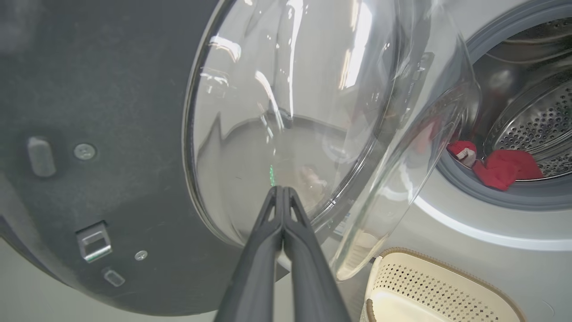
In the actual world, the spot at 463,305 is how far from the spot at 427,203? Use cm. A rough figure will do.
Answer: 26
Quick one: the spot at 504,192 nearer the lens than the spot at 475,285? Write 1 for yes and 0 for no.
Answer: 1
Quick one: depth of the spot at 464,296? Use cm. A rough figure will do.
Answer: 47
What's the camera depth reading for the spot at 463,305? Use cm. A rough figure will do.
Answer: 47
What distance separates the spot at 505,200 from the spot at 498,164? Use cm. A rough figure will do.
Answer: 7
I'd like to know the distance between the spot at 464,296 and the spot at 504,192. Use cm. A rough figure will do.
Answer: 25
The spot at 427,203 — depth? Use cm. A rough figure will do.
Answer: 45
Camera distance of the spot at 498,164? Use cm. A rough figure will do.
Answer: 41
